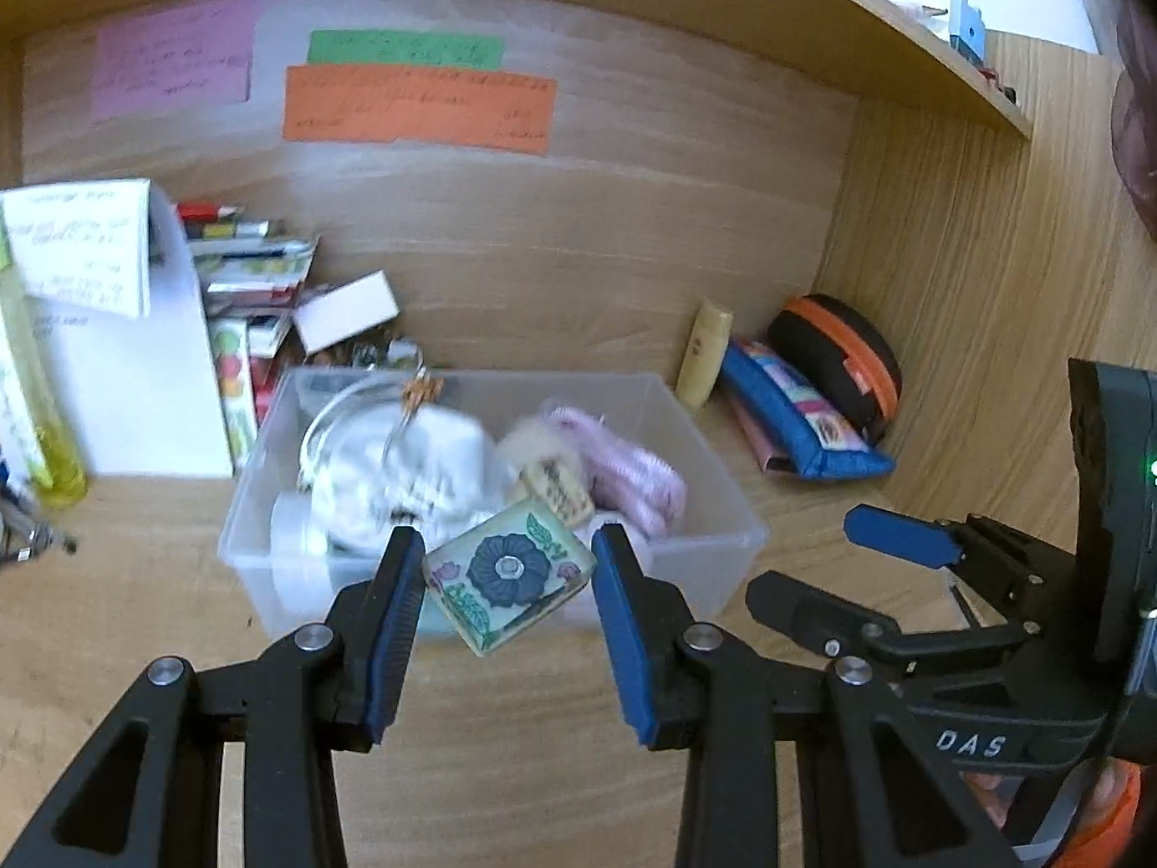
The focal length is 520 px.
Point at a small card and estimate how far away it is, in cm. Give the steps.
Position in the image: (517, 565)
Edge pixels: (445, 612), (568, 529)
Apparent span = √((568 - 445)² + (612 - 529)²) = 148 px
Actual span ≈ 3.5 cm
Depth = focal length × actual span / apparent span = 520 × 3.5 / 148 = 12.3 cm
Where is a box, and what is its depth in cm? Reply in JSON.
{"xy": [717, 539], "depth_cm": 22.8}
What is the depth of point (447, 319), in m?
0.434
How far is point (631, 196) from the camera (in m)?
0.406
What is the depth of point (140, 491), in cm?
29.4
